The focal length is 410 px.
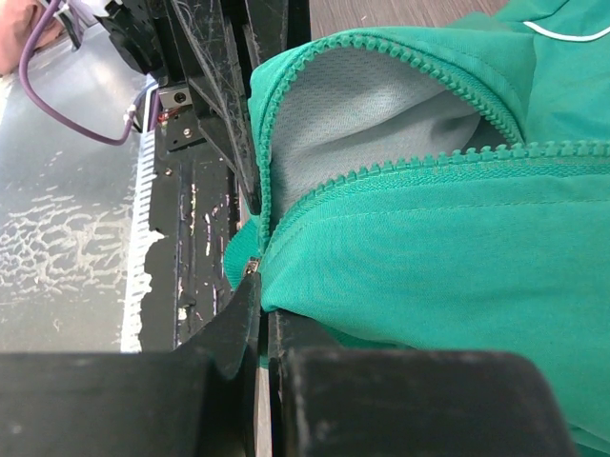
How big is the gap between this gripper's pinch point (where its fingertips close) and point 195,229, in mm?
295

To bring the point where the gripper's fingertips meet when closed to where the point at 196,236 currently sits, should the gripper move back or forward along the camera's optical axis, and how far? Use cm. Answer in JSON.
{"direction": "forward", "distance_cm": 27.3}

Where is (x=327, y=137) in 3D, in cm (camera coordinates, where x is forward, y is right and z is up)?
(13.1, 0.7, 2.9)

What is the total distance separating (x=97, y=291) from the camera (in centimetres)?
43.4

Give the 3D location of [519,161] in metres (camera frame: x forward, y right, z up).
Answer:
(0.105, 0.052, 0.016)

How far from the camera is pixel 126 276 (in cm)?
42.9

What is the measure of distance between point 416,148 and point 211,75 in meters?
0.08

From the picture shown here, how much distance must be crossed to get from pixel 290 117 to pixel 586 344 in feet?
0.32

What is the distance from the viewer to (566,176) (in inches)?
4.10

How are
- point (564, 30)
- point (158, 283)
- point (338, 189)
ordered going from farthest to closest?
point (158, 283), point (564, 30), point (338, 189)

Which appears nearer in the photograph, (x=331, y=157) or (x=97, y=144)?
(x=331, y=157)

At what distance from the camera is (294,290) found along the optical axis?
102 mm

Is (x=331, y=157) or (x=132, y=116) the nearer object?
(x=331, y=157)

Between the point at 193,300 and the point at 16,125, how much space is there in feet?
1.79

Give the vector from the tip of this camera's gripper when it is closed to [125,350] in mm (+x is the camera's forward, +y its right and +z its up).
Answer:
(240, -161, -100)

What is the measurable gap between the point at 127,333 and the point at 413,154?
0.36 meters

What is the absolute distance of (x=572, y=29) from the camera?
0.33 m

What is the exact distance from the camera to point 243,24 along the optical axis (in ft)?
0.51

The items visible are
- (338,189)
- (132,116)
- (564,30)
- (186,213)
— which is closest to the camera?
(338,189)

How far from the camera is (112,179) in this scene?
1.672 feet

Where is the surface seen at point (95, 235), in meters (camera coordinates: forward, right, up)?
(0.475, -0.251, -0.009)

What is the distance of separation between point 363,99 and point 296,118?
21 mm

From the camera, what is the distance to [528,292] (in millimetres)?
101

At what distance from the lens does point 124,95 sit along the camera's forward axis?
58.8cm

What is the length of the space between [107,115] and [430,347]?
23.99 inches

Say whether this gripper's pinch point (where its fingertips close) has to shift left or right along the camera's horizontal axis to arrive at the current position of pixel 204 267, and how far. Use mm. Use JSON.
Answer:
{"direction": "left", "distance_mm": 85}

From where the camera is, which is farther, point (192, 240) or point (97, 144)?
point (97, 144)
